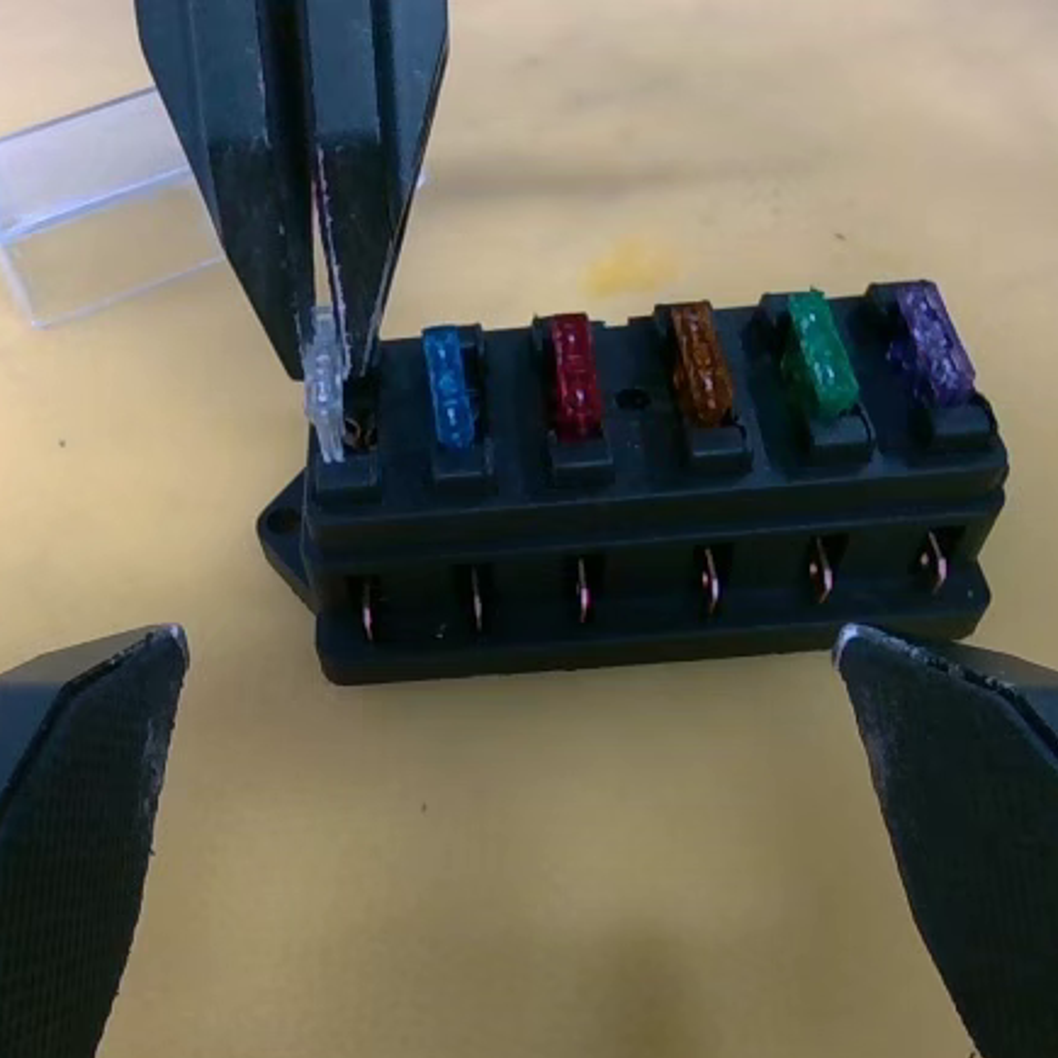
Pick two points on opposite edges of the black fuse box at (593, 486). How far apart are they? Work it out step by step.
Real size: about 11.0 cm
Edge pixels: (262, 513), (1004, 454)
Size in the image = sqrt((1004 - 262)^2 + (513 - 454)^2) = 744 px
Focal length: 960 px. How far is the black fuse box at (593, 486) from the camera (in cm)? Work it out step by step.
Depth = focal length * real size / size in the image = 960 * 11.0 / 744 = 14.2 cm
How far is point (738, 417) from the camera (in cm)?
13.8
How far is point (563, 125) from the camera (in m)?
0.223
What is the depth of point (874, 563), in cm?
14.2
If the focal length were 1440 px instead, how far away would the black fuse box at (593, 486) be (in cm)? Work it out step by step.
Depth = focal length * real size / size in the image = 1440 * 11.0 / 744 = 21.3 cm
